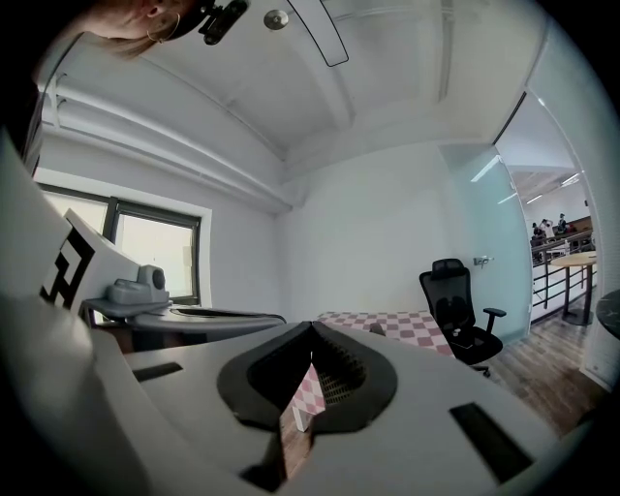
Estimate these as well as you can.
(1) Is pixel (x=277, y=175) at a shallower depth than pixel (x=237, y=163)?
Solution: nope
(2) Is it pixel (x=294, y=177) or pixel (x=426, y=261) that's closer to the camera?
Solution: pixel (x=426, y=261)
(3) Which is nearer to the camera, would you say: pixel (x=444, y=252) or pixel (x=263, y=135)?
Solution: pixel (x=444, y=252)
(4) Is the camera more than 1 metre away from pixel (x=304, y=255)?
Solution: yep
